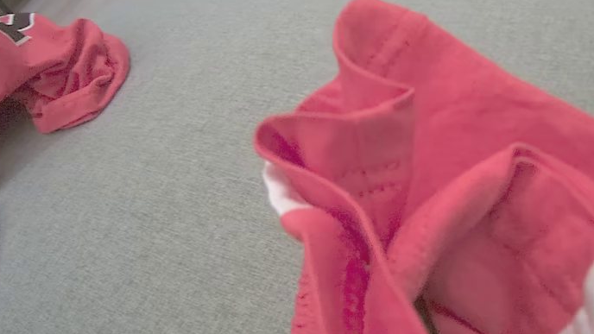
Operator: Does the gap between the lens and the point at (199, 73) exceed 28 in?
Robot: No.
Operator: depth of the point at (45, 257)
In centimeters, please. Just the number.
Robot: 27.3
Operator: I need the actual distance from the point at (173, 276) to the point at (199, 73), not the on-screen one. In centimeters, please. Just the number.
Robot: 16.1
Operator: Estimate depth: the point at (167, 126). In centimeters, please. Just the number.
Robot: 30.0
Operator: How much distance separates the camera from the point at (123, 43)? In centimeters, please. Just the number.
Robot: 39.6
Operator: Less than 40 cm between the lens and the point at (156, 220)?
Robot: Yes.
